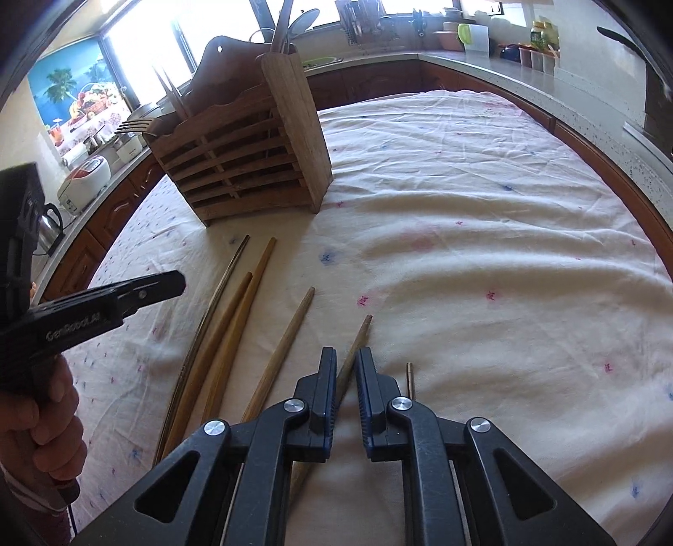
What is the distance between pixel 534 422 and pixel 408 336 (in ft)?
0.272

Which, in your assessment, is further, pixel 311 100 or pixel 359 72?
pixel 359 72

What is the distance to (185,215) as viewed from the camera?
29.5 cm

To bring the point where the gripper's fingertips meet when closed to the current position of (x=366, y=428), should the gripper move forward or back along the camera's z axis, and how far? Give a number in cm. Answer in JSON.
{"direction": "back", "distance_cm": 5.5}

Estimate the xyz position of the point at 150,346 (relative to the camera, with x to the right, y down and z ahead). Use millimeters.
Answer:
(-163, 49, 173)

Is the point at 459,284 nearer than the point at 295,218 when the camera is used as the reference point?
Yes

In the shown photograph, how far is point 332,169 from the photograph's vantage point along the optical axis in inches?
10.02

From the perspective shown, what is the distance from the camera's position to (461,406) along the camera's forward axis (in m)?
0.103

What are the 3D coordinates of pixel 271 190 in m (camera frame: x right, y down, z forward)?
(-0.061, -0.084, 0.206)

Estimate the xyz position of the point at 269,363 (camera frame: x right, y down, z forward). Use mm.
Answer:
(-41, 43, 139)

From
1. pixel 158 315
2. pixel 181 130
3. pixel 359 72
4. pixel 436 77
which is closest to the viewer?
pixel 181 130

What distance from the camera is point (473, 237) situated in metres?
0.157

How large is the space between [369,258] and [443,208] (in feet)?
0.237

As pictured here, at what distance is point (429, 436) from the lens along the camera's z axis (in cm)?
6.2

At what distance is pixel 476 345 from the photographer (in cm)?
11.8

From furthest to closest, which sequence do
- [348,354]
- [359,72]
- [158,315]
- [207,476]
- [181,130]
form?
1. [359,72]
2. [158,315]
3. [181,130]
4. [348,354]
5. [207,476]

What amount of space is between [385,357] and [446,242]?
0.287 ft

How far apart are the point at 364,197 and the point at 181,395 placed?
210 millimetres

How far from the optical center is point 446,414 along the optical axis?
103 mm

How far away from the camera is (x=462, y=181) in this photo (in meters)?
0.196

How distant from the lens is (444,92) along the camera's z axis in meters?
0.361

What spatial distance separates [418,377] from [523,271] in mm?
94

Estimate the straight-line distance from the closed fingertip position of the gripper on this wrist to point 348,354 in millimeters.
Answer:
5

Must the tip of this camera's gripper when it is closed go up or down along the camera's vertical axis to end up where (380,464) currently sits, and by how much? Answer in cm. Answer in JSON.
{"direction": "down", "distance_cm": 4.4}

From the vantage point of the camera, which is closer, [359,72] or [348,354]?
[348,354]

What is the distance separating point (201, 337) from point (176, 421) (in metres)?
0.064

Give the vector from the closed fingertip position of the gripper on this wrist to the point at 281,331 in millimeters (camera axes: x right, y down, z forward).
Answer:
(-38, -10, 23)
